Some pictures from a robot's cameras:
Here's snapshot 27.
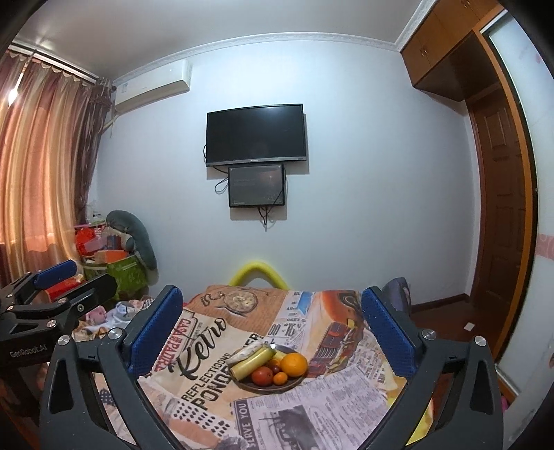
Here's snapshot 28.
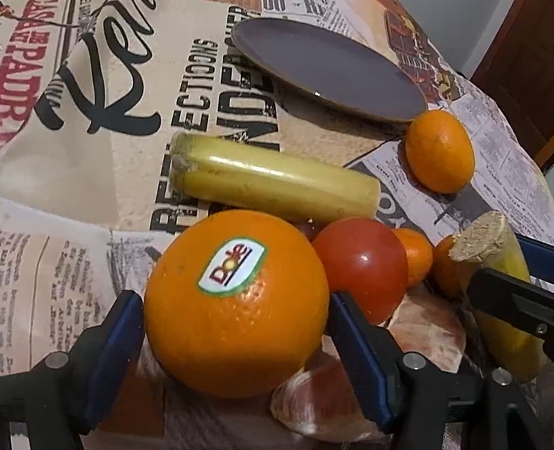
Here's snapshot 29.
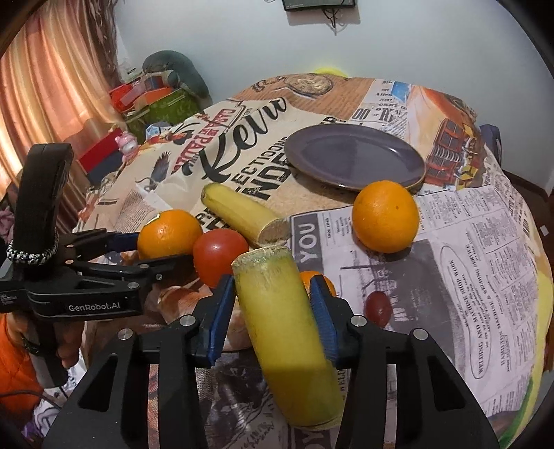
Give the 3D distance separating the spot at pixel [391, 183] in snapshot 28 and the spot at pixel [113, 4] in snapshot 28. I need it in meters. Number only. 0.3
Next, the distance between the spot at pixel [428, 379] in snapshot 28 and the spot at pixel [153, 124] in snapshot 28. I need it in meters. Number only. 0.2
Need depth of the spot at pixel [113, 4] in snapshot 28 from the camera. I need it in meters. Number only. 0.2
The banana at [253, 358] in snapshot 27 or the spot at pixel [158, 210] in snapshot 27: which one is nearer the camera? banana at [253, 358] in snapshot 27
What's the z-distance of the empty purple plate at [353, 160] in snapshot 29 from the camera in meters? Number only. 0.3
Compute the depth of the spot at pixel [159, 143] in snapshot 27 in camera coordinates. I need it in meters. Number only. 1.5
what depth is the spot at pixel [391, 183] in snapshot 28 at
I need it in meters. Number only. 0.2
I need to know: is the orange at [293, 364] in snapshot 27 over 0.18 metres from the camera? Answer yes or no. Yes
